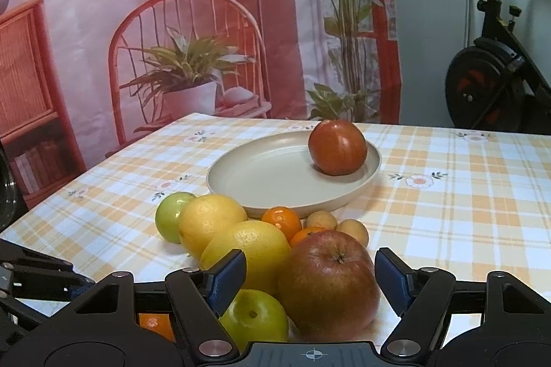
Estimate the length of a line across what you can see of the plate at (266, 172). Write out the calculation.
Actual size ≈ 19.3 cm
Edges: (207, 174), (376, 174)
Size in pixels = 376 - 207 = 169 px
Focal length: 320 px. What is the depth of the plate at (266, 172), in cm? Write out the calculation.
Distance = focal length × actual size / size in pixels = 320 × 19.3 / 169 = 36.5 cm
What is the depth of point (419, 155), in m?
0.401
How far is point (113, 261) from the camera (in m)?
0.268
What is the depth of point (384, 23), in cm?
96.0
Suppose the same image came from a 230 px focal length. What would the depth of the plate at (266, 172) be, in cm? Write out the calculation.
Distance = focal length × actual size / size in pixels = 230 × 19.3 / 169 = 26.3 cm
